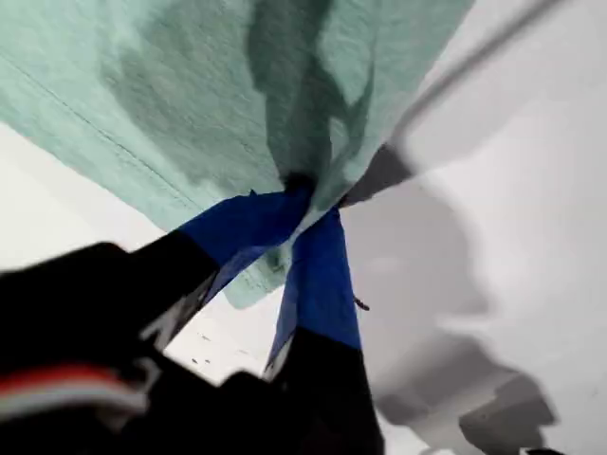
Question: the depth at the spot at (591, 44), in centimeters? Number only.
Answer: 10.6

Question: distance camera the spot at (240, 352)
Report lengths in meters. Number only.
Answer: 0.249

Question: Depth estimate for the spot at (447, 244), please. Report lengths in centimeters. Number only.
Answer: 15.9

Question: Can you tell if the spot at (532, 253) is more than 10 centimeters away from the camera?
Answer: yes

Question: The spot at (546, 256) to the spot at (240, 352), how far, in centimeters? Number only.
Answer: 15.9

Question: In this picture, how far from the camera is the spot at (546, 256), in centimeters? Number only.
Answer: 15.2

